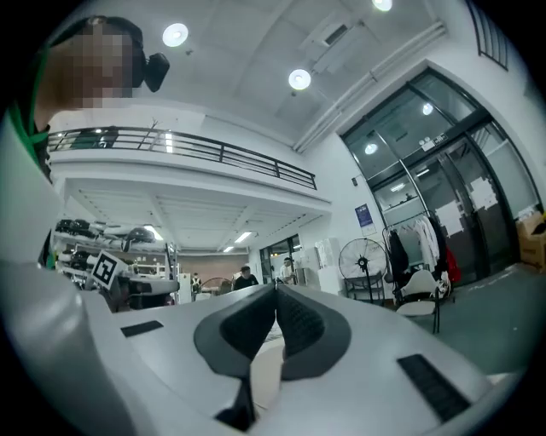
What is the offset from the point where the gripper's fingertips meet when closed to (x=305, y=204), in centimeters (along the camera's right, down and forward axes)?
(70.6, -40.2, 284.3)

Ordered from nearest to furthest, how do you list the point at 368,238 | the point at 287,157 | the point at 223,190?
the point at 223,190, the point at 368,238, the point at 287,157

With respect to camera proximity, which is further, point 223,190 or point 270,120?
point 270,120

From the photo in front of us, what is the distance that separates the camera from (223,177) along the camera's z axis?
6.708 feet

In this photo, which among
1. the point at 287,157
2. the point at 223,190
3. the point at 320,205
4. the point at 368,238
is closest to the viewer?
the point at 223,190

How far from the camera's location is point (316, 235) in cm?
388.6

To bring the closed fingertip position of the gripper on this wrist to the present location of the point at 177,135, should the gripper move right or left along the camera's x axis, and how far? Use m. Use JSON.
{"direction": "left", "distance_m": 2.037}

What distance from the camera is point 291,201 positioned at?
8.908ft

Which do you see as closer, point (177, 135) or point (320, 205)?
point (177, 135)

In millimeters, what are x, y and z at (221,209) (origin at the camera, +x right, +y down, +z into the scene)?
(-1364, -246, 3080)

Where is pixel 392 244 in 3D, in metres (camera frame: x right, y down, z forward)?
(2.338, 0.507, 2.056)

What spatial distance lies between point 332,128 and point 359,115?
0.98 m

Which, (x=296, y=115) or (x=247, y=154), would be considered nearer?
(x=247, y=154)

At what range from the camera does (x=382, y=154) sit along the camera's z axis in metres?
2.66

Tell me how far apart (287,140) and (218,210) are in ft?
11.10

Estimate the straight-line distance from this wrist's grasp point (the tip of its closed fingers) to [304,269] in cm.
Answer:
368.4

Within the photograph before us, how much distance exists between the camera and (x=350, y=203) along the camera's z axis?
3079 mm

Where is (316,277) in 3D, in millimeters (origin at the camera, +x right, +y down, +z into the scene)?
(1079, 1548, 3218)

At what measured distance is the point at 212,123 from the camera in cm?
289.4

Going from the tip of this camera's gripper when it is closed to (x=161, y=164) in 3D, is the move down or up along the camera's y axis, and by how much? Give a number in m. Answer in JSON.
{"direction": "up", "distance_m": 0.886}

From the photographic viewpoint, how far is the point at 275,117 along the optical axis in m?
4.19

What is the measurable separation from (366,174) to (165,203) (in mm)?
5112

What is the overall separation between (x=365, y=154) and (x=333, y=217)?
83.32 inches

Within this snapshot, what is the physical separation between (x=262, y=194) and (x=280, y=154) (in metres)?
2.24

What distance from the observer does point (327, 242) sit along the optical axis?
3178 mm

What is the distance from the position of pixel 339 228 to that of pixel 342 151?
231.2 cm

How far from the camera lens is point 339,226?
328.9 centimetres
